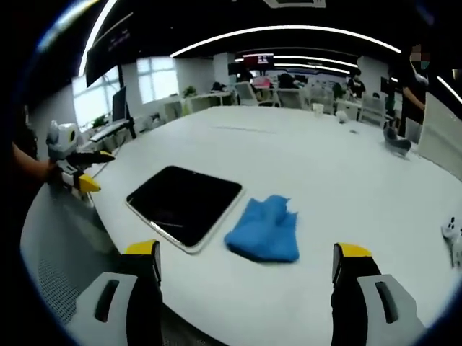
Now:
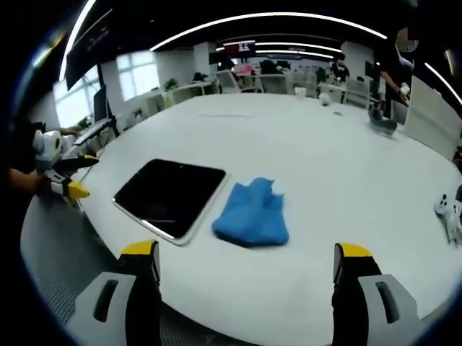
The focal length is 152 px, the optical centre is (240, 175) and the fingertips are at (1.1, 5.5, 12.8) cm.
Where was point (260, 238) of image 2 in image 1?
[272, 255]
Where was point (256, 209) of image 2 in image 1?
[269, 226]
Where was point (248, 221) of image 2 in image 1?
[261, 237]
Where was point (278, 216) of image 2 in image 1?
[290, 234]
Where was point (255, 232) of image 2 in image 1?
[266, 248]
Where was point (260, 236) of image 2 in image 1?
[272, 253]
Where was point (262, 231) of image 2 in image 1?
[274, 248]
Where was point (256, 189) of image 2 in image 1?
[271, 206]
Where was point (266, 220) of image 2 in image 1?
[279, 238]
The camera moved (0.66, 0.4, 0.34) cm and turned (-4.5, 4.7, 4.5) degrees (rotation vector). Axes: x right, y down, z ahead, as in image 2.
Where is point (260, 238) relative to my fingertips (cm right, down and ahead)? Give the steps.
Match in image 1: (272, 255)
Lens distortion: too large to triangulate
Estimated depth ≈ 16.8 cm
Right of the camera ≈ 2.5 cm
Down from the camera ≈ 7.5 cm
Offset = (right, down, depth) - fingertips = (2.5, 7.5, 16.8) - (1.1, 5.5, 12.8) = (1.4, 2.0, 4.0) cm
Between the fingers? no
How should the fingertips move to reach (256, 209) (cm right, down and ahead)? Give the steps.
Match in image 1: (269, 226)
Lens distortion: small
Corrected for the turn = (269, 226) rotated by (4.5, -4.7, -4.5) degrees = (259, 211)
Disparity in x = 259 - 256 = 3 px, too small to triangulate
Estimated depth ≈ 19.8 cm
Right of the camera = (x - centre x) × depth / focal length = (256 - 240) × 19.8 / 152 = 2.1 cm
Down from the camera = (y - centre y) × depth / focal length = (209 - 175) × 19.8 / 152 = 4.4 cm
Offset = (right, down, depth) - fingertips = (2.1, 4.4, 19.8) - (1.1, 5.5, 12.8) = (1.0, -1.1, 7.0) cm
Between the fingers? no
